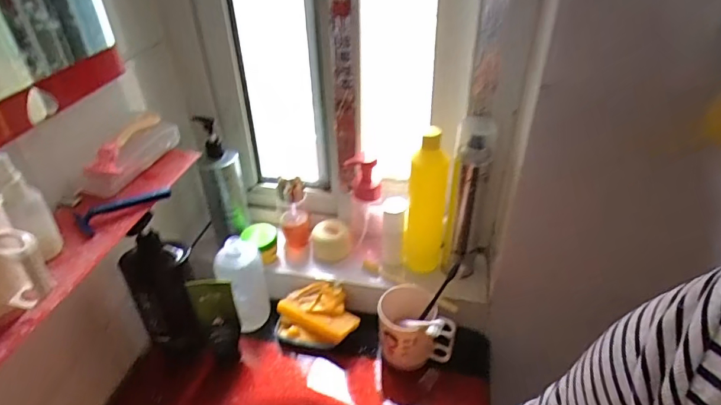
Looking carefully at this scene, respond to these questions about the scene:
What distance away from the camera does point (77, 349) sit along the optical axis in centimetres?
60.3

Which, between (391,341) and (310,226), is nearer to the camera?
(391,341)

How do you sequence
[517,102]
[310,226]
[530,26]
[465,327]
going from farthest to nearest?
[310,226] → [465,327] → [517,102] → [530,26]

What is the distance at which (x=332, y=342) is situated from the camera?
0.710m

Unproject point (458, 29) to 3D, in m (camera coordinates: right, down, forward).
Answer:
(0.139, -0.246, 0.671)

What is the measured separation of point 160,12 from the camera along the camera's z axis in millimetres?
675

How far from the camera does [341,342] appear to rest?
0.713 metres

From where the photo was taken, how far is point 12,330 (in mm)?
399

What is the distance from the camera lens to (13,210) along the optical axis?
426 mm

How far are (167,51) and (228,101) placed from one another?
11.7 centimetres

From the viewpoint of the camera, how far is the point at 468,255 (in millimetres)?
733

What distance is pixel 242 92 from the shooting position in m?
0.769

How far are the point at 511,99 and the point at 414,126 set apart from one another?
751 millimetres

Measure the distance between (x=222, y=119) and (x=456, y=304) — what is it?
0.488 metres

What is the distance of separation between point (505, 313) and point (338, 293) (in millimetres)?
287

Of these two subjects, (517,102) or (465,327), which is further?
(465,327)

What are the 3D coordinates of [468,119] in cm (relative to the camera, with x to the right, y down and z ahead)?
(14.8, -11.4, 64.6)

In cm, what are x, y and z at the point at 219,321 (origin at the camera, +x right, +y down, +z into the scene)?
(-20.1, 17.0, 66.6)

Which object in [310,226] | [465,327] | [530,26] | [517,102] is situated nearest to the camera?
[530,26]

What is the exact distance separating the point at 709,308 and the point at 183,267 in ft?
1.899

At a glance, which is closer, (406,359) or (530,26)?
(530,26)

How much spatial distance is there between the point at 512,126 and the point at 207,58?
18.32 inches

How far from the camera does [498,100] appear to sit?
0.646 meters
